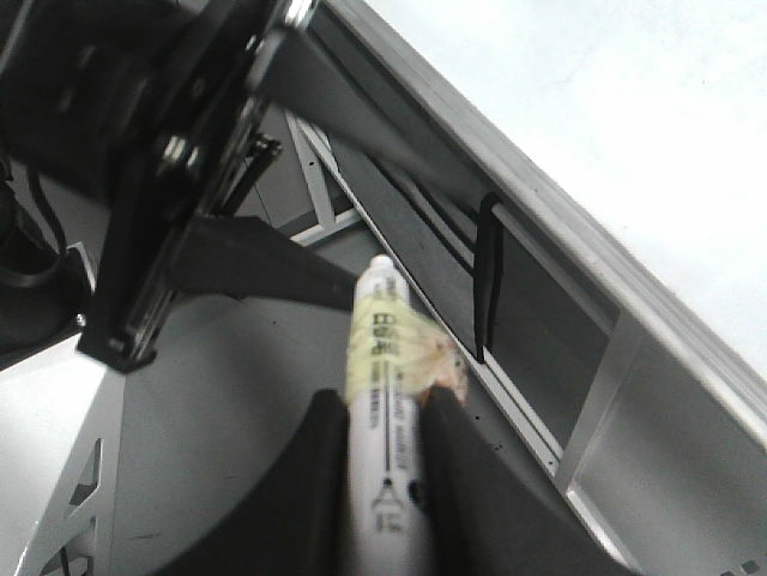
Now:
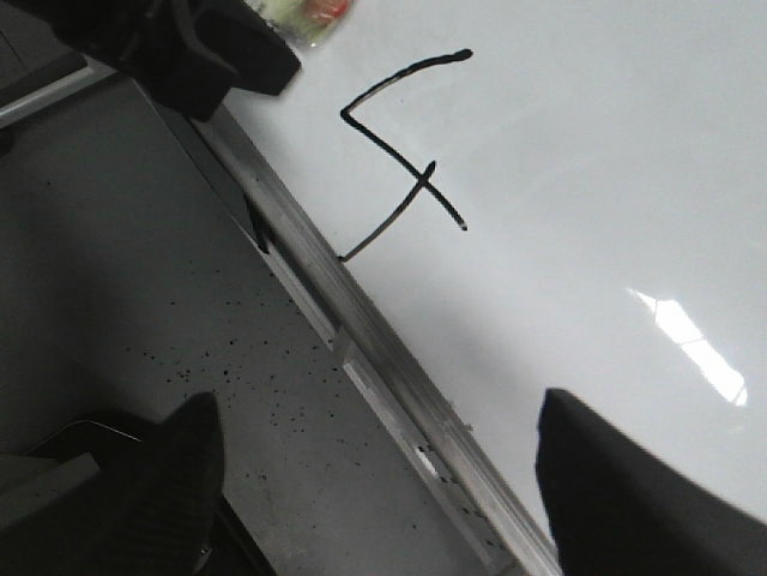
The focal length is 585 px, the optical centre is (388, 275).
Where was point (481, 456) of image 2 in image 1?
out of view
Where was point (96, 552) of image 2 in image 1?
on the gripper
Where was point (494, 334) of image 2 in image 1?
out of view
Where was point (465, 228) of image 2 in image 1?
out of view
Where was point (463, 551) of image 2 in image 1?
out of view
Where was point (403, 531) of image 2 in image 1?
out of view
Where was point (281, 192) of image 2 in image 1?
[563, 199]
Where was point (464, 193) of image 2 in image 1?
out of view
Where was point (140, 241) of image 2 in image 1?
hidden
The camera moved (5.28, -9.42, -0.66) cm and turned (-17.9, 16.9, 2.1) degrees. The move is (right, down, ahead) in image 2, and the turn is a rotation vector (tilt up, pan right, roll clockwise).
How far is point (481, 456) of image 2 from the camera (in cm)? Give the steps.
Same point in image 1: out of view, so can't triangulate
Depth ≈ 27.1 cm
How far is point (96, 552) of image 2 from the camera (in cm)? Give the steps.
Same point in image 1: it moves with the camera, so can't triangulate
Depth ≈ 6.5 cm
